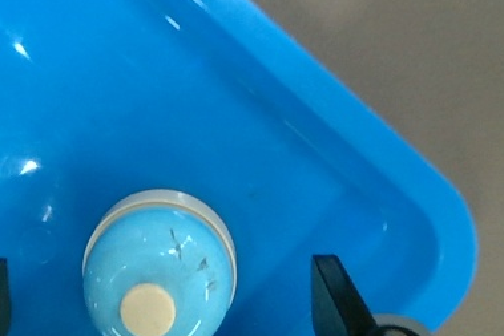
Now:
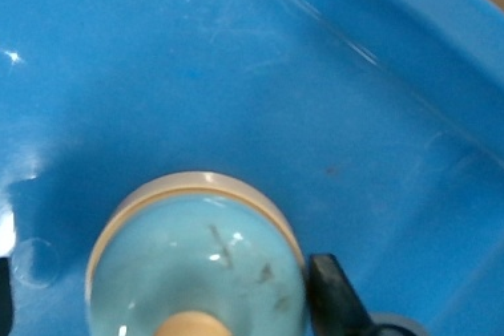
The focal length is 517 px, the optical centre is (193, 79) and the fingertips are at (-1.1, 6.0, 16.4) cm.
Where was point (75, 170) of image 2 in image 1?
[79, 181]
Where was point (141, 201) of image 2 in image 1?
[125, 208]
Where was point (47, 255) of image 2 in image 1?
[47, 240]
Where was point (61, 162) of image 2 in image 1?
[70, 174]
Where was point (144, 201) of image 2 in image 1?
[127, 208]
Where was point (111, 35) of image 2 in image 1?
[108, 89]
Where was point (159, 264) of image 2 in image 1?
[132, 252]
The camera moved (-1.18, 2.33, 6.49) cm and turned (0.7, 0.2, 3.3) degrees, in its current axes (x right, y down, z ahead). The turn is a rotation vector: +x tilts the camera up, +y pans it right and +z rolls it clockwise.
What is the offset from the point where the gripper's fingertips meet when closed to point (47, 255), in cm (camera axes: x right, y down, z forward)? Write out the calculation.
Same point in image 1: (47, 240)
Lens distortion: small
Without the rotation = (47, 240) rotated by (-0.7, -0.2, -3.3) degrees = (54, 255)
Disparity in x = 54 - 47 = 7 px, too small to triangulate
Depth: about 16.3 cm
Right of the camera = (x - centre x) * depth / focal length = (47 - 193) * 16.3 / 517 = -4.6 cm
Down from the camera = (y - centre y) * depth / focal length = (255 - 79) * 16.3 / 517 = 5.5 cm
From the fingertips = (right, down, depth) - fingertips = (-4.6, 5.5, 16.3) - (-1.1, 6.0, 16.4) = (-3.5, -0.5, -0.1) cm
Is that point where the fingertips would close? maybe
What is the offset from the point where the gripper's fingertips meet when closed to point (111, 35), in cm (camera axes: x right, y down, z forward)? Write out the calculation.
Same point in image 1: (108, 89)
Lens distortion: small
Without the rotation = (108, 89) rotated by (-0.7, -0.2, -3.3) degrees = (107, 100)
Disparity in y = 100 - 35 = 65 px
Pixels from centre = 100 - 79 = 21 px
Depth = (focal length * move down - pixels from centre * move ahead) / disparity = (517 * 2.33 - 21 * 6.49) / 65 = (1204.61 - 136.29) / 65 = 1068.32 / 65 = 16.4 cm
Right of the camera = (x - centre x) * depth / focal length = (111 - 193) * 16.4 / 517 = -2.6 cm
Down from the camera = (y - centre y) * depth / focal length = (35 - 79) * 16.4 / 517 = -1.4 cm
From the fingertips = (right, down, depth) - fingertips = (-2.6, -1.4, 16.4) - (-1.1, 6.0, 16.4) = (-1.5, -7.4, 0.0) cm
Is that point where the fingertips would close? no
